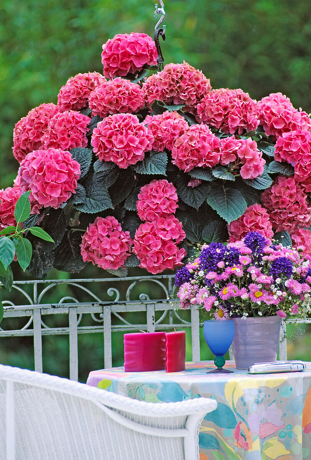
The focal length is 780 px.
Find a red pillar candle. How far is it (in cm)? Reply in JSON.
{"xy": [144, 352], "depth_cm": 233.7}
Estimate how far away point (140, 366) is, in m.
2.338
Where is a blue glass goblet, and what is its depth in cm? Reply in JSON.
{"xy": [219, 340], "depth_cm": 223.2}
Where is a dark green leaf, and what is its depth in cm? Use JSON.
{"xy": [227, 203], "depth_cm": 251.4}
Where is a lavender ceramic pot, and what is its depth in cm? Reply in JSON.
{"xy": [256, 340], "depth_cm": 223.7}
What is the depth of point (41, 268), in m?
2.665
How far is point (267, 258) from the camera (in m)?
2.203
